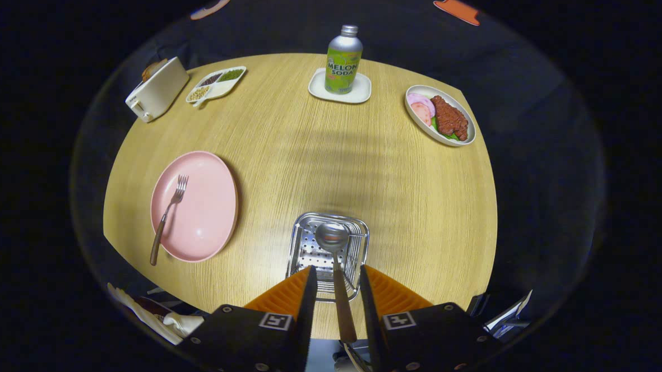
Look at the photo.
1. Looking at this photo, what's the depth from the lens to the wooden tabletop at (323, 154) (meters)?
It's 0.312 meters away.
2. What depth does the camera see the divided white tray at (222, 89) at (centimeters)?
Its depth is about 33.4 centimeters.
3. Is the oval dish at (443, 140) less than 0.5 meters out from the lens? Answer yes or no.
yes
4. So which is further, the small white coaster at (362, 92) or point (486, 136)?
Point (486, 136), I'd say.
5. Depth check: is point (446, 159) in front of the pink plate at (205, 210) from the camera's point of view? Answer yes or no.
no
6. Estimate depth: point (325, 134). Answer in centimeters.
Close to 32.6 centimeters.
